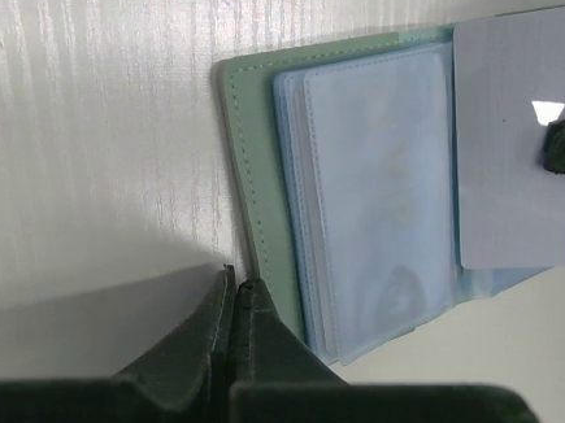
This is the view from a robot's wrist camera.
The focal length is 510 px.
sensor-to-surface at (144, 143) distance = 13 centimetres.
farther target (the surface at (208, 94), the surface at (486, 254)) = The surface at (486, 254).
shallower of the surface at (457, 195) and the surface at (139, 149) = The surface at (139, 149).
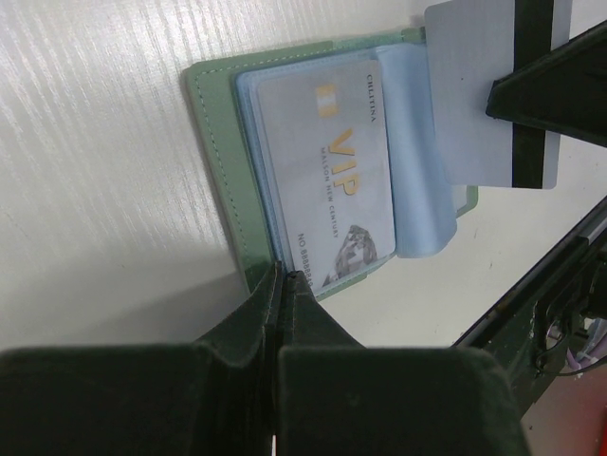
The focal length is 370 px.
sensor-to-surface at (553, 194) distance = 29 centimetres.
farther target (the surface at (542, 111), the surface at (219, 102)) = The surface at (542, 111).
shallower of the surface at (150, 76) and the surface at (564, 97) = The surface at (150, 76).
